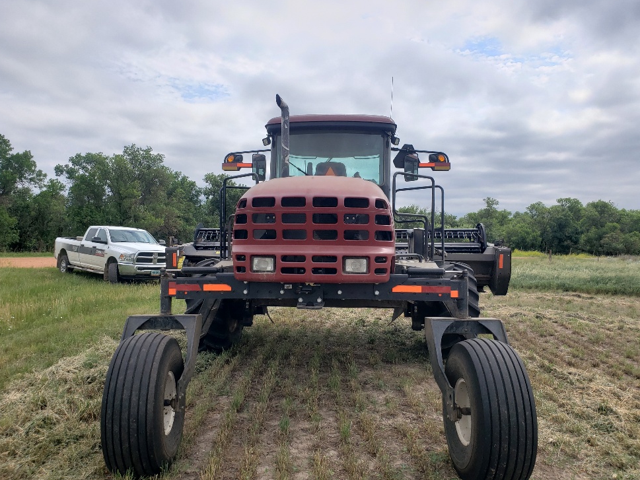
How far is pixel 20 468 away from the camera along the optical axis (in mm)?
3176

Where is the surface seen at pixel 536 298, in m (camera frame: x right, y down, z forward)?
(6.00, 1.61, 12.94)

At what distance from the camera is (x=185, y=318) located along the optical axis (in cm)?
380

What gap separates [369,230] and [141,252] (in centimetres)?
1112

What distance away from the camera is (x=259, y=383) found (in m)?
5.09

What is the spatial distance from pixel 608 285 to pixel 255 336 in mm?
13044

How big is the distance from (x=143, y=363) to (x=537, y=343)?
609 centimetres

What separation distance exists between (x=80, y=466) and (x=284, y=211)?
2334 mm

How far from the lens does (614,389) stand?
4.97 meters

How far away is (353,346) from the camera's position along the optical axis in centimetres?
688

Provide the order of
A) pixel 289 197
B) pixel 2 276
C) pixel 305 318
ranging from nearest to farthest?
pixel 289 197 < pixel 305 318 < pixel 2 276

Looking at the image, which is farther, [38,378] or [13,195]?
[13,195]

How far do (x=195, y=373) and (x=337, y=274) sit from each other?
8.63 ft

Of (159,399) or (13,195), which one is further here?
(13,195)

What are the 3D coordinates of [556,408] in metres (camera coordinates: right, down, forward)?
(2.23, 1.59, 4.41)

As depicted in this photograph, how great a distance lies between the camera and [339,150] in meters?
5.68

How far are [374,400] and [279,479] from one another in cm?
181

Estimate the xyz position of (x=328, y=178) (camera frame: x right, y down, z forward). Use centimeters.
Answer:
(8, -56, 424)

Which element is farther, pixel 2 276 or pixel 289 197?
pixel 2 276

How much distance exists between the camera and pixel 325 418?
4140 mm

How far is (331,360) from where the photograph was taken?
607cm

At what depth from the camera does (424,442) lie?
12.1 feet

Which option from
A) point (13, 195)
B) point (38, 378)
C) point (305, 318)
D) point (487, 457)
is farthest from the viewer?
point (13, 195)
